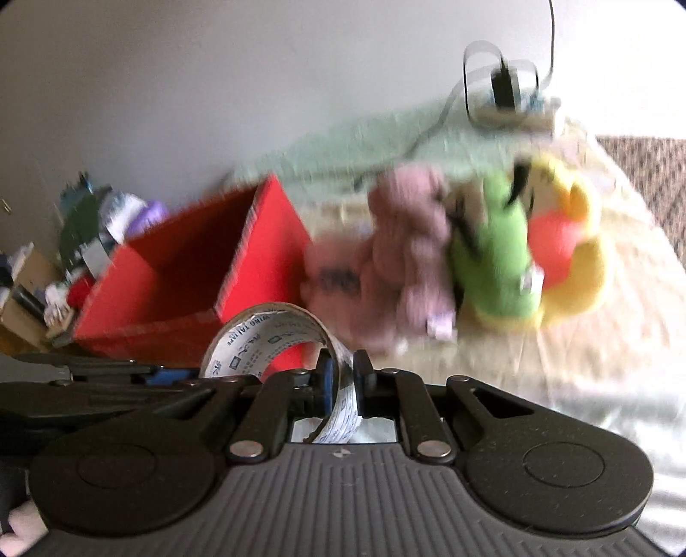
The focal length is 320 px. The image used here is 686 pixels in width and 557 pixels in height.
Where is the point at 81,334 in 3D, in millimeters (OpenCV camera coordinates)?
(-359, 79, 328)

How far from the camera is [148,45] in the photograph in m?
0.51

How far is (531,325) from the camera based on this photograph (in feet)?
0.75

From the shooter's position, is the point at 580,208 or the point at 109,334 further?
the point at 109,334

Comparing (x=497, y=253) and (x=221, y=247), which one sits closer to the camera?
(x=497, y=253)

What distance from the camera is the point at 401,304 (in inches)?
8.48

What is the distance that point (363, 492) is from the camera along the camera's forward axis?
0.04 metres

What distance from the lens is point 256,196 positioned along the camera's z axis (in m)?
0.35

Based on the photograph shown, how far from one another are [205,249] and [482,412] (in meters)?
0.44

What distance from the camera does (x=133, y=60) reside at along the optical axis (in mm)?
539

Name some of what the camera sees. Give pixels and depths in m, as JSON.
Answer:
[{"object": "green plush", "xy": [492, 256], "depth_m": 0.190}, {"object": "pink plush bear", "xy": [407, 256], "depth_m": 0.230}, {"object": "power strip", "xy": [523, 121], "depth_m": 0.435}, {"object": "pale sheet", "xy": [557, 364], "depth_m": 0.225}, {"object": "yellow plush", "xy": [570, 256], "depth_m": 0.202}]

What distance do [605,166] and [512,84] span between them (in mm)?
199

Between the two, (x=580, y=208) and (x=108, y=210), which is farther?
(x=108, y=210)

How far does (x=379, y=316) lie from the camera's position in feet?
0.82

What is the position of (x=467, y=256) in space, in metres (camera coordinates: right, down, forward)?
(0.084, -0.014, 0.202)

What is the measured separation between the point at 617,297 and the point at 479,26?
560mm

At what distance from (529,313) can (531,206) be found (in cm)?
10.8

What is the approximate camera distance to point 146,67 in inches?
22.12
